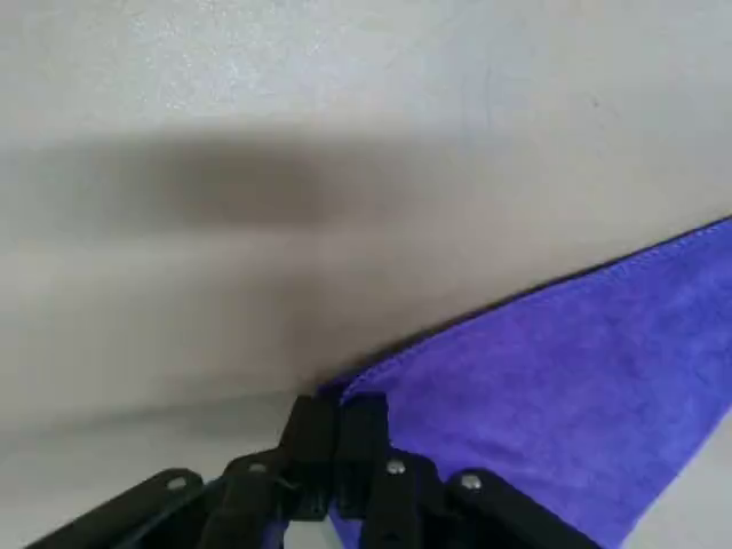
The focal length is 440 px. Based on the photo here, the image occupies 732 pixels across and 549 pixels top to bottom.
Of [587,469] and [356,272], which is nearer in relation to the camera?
[356,272]

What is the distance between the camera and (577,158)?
0.16m

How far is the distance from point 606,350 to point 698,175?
0.258ft

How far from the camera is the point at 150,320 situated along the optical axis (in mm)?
153

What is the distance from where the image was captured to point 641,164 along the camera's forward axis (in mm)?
168

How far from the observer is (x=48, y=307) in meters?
0.15

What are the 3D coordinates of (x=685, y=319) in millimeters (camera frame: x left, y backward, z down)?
(-138, -191, 18)

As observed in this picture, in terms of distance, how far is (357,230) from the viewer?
156 mm

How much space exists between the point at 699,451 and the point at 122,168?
290 mm

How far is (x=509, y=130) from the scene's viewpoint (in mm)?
154

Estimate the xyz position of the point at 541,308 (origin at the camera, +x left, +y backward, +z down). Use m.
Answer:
(-0.068, -0.175, 0.011)

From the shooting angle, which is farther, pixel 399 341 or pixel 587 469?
pixel 587 469

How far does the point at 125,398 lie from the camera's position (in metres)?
0.16

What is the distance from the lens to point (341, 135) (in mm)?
145

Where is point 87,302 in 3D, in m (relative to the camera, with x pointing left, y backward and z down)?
(0.095, -0.147, 0.008)

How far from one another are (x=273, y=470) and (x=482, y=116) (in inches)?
5.01

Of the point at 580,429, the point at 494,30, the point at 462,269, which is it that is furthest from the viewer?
the point at 580,429

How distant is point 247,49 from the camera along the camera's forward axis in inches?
5.20

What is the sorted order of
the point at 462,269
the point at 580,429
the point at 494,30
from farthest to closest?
the point at 580,429, the point at 462,269, the point at 494,30

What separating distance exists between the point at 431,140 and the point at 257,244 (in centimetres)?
6.9

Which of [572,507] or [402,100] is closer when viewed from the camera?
[402,100]

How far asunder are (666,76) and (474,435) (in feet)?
0.51

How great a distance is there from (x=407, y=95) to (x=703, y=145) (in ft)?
0.39
